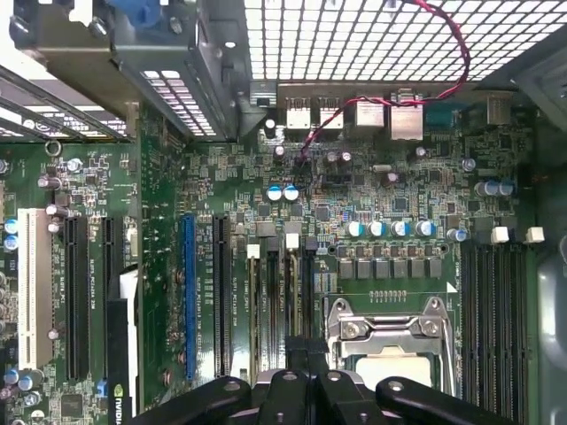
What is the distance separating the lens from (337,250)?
20.3 cm

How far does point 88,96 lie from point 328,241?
13.7 centimetres

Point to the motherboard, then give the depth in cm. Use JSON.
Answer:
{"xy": [381, 204], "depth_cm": 20.5}

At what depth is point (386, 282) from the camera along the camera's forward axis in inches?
8.04

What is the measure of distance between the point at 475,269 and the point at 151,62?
0.196m

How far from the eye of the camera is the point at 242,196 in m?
0.202

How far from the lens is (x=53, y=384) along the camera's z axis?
197 mm

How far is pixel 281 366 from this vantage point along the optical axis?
0.649 feet

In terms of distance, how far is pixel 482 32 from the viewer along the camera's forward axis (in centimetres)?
12.3

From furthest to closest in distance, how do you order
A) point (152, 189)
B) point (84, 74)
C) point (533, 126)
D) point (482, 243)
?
point (533, 126), point (482, 243), point (152, 189), point (84, 74)

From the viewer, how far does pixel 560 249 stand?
192mm

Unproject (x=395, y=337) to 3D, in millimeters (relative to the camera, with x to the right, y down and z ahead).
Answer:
(65, 68, 199)

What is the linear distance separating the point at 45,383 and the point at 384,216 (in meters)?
0.216

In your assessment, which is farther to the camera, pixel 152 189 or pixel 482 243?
pixel 482 243

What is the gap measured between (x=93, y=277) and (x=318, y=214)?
0.133 m

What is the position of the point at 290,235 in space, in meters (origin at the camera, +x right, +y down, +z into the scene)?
(0.004, 0.009, 0.185)

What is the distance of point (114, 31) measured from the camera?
9.2 centimetres

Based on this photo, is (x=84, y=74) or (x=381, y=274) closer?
(x=84, y=74)
